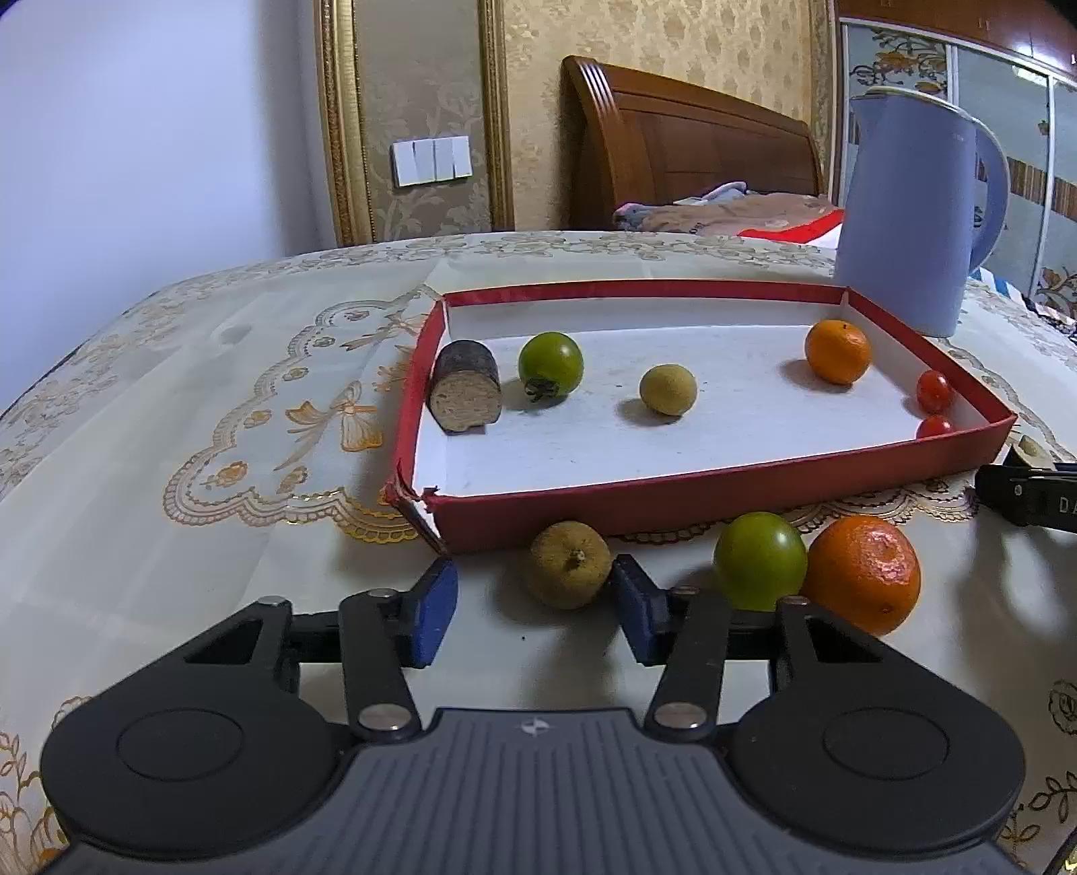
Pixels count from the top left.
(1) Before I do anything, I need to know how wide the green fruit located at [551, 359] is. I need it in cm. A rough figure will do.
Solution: about 3 cm
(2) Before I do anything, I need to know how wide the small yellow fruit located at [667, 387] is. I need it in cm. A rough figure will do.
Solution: about 3 cm
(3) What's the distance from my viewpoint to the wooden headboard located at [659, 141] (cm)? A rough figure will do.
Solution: about 119 cm
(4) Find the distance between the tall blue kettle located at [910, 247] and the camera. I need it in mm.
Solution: about 334 mm
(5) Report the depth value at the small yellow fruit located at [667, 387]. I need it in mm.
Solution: about 237 mm
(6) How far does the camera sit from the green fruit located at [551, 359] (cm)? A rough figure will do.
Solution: about 25 cm
